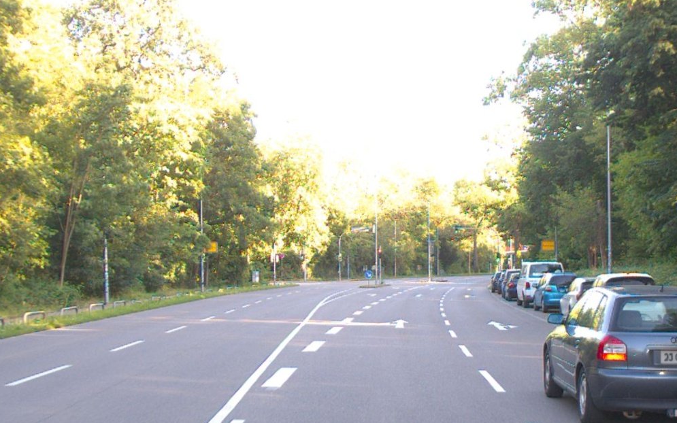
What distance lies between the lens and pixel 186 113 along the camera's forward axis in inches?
2722

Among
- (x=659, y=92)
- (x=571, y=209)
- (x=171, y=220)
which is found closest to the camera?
(x=659, y=92)

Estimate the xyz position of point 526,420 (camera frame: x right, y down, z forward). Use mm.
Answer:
(1961, 2076, 11266)

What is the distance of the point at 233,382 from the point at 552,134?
6006 centimetres

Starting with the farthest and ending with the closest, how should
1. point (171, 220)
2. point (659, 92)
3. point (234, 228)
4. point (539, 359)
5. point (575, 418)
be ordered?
point (234, 228)
point (171, 220)
point (659, 92)
point (539, 359)
point (575, 418)

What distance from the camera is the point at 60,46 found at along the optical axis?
58.5 meters

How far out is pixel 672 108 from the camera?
30513mm

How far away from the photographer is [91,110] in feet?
158

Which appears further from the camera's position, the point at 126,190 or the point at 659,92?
the point at 126,190

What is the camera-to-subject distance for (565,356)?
12.3 metres

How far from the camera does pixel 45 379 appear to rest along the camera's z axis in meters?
15.0

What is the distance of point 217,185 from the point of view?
260 feet

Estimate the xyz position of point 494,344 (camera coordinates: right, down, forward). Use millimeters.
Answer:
(3304, 2671, 22981)

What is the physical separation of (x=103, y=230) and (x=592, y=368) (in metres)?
37.5

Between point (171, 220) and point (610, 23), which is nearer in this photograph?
point (610, 23)

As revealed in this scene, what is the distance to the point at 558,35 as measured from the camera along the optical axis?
62.5m

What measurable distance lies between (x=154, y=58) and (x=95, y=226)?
86.1ft

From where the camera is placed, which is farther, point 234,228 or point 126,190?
point 234,228

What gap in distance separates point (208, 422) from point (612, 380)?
3940 millimetres

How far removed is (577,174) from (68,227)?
1452 inches

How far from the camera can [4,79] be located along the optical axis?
31.3m

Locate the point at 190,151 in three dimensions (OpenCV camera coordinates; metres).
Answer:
(-9.70, -3.76, 73.08)

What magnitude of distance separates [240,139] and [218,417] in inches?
2751
